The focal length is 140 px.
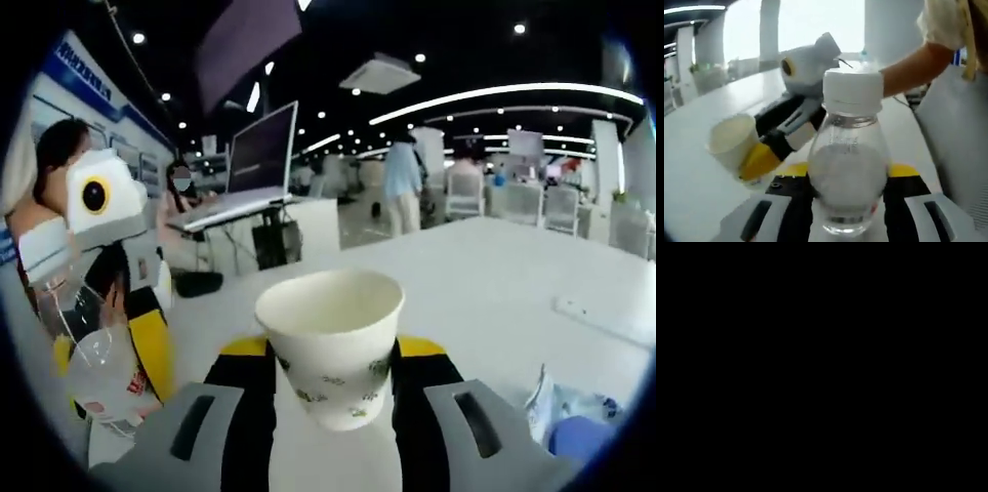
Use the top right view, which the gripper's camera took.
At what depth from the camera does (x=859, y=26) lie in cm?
195.1

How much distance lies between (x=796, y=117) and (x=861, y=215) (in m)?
0.12

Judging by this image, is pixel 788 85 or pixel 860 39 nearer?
pixel 788 85

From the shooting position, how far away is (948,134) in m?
0.20

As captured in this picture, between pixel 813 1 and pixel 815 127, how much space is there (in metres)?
2.84

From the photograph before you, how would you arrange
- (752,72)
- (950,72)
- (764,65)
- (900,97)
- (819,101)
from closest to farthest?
(819,101)
(950,72)
(900,97)
(752,72)
(764,65)

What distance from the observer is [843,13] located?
1.92 metres

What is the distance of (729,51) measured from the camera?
9.902 feet

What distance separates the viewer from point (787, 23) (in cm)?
229.2

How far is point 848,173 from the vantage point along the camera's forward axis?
75 millimetres

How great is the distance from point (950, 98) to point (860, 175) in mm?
308

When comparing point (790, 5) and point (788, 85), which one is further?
point (790, 5)

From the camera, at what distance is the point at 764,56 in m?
2.76

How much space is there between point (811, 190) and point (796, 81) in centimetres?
12.6

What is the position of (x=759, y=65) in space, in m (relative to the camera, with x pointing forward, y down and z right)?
(2.329, -0.983, -1.299)

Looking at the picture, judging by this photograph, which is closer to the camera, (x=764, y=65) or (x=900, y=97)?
(x=900, y=97)

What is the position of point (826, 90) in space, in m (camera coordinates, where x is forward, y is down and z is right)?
(0.075, -0.017, 0.000)

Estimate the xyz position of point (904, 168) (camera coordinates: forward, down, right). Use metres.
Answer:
(0.091, 0.038, 0.057)

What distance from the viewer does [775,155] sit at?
132 millimetres

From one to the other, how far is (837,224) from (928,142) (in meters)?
0.29

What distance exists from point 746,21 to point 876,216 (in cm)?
409.2

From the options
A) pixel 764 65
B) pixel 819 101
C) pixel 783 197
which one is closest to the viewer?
pixel 783 197

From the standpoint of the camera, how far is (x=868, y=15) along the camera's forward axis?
1782 mm
